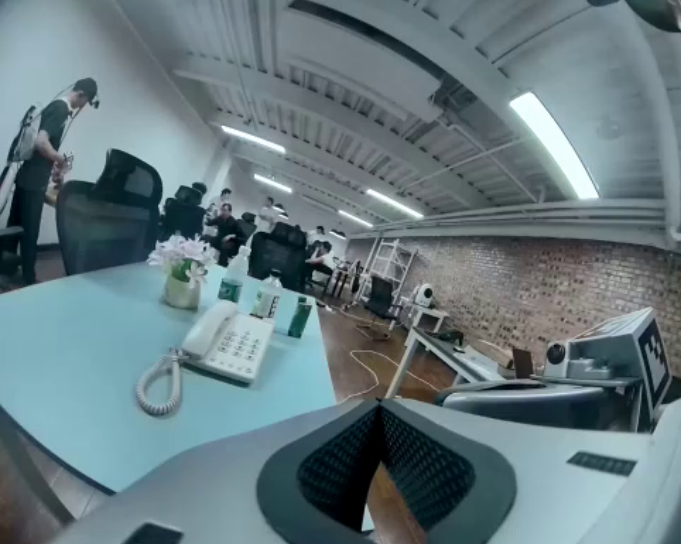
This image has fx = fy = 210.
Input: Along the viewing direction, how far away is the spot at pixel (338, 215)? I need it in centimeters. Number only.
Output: 551
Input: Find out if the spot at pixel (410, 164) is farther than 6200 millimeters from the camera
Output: No
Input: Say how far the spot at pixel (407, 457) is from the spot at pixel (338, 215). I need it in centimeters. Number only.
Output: 566
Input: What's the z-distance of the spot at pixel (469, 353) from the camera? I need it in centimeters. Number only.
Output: 119
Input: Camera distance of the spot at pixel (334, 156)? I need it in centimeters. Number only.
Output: 431
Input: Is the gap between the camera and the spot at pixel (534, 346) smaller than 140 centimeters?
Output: No
